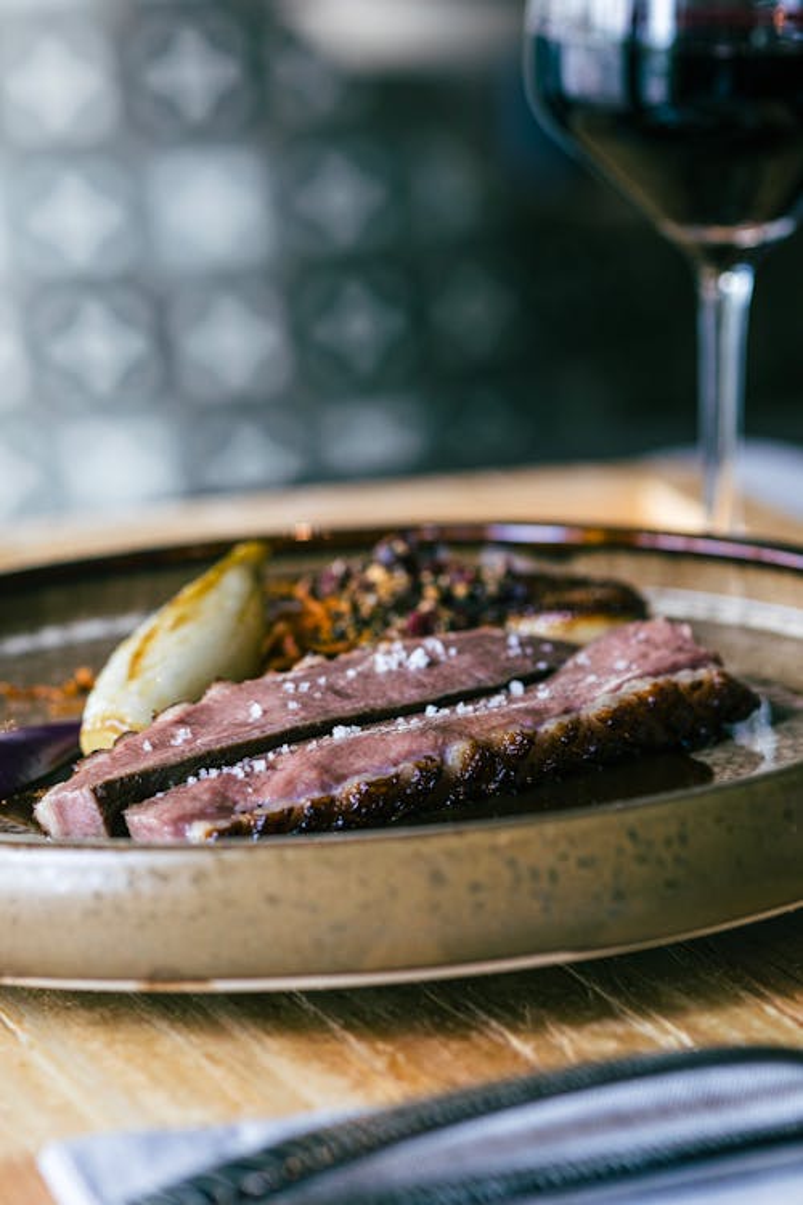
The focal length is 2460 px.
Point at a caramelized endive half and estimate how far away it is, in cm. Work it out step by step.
Pixel: (182, 648)
Opposite edges: (81, 743), (267, 555)
Size in the image = sqrt((267 - 81)**2 + (743 - 555)**2) = 264 px
Actual size ~ 6.4 cm
Distance from the camera = focal length * actual size / size in the image = 2460 * 6.4 / 264 = 59.6 cm
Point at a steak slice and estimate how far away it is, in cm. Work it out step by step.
Pixel: (468, 746)
Opposite edges: (130, 833), (733, 678)
Size in the image = sqrt((733 - 130)**2 + (833 - 678)**2) = 623 px
Actual size ~ 12.8 cm
Distance from the camera = focal length * actual size / size in the image = 2460 * 12.8 / 623 = 50.5 cm
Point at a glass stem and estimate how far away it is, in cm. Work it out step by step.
Pixel: (723, 386)
Opposite edges: (720, 531), (729, 267)
Size in the image = sqrt((729 - 720)**2 + (531 - 267)**2) = 264 px
Actual size ~ 7.9 cm
Distance from the camera = focal length * actual size / size in the image = 2460 * 7.9 / 264 = 73.6 cm
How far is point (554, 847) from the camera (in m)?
0.445
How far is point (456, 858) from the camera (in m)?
0.441
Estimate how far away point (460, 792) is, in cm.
50.2
